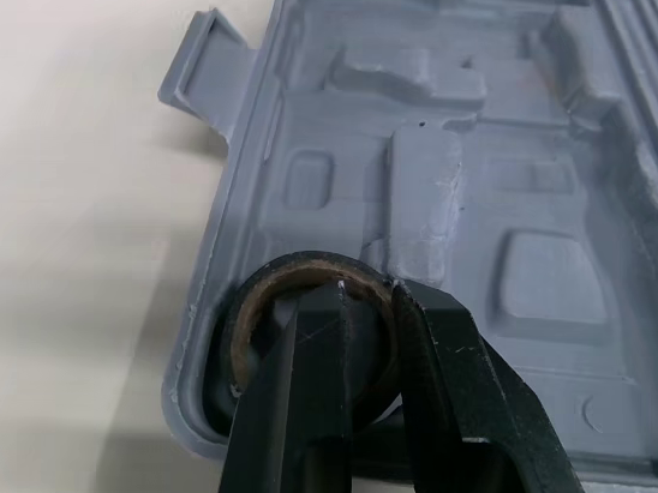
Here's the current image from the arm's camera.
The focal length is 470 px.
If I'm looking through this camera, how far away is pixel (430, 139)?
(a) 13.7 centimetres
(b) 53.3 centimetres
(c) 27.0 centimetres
(a) 13.7 centimetres

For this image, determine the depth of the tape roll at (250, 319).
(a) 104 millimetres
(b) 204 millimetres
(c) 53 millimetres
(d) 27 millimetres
(a) 104 millimetres

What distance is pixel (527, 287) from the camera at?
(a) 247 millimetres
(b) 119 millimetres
(b) 119 millimetres

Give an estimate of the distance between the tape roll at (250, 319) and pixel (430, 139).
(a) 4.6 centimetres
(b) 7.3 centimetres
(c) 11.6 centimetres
(b) 7.3 centimetres

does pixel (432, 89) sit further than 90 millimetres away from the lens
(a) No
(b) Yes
(b) Yes

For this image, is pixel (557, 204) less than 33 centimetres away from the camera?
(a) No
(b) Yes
(b) Yes

